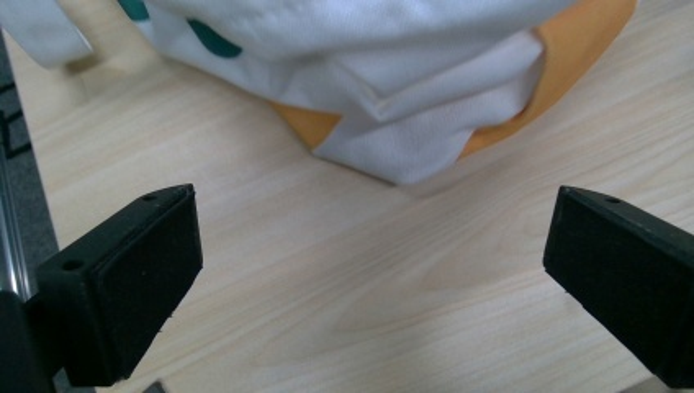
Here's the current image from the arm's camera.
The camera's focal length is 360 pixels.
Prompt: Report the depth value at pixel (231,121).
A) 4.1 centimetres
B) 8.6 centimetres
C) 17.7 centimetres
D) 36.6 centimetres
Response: C

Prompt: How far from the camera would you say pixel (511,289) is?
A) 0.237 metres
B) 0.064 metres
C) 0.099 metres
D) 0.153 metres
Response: D

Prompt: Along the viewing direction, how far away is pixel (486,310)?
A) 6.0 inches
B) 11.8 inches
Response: A

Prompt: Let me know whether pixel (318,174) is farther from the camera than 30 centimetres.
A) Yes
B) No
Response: B

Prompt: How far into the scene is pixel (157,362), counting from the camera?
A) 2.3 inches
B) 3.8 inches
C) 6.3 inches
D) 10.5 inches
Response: C

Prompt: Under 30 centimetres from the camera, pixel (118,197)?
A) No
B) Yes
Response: B

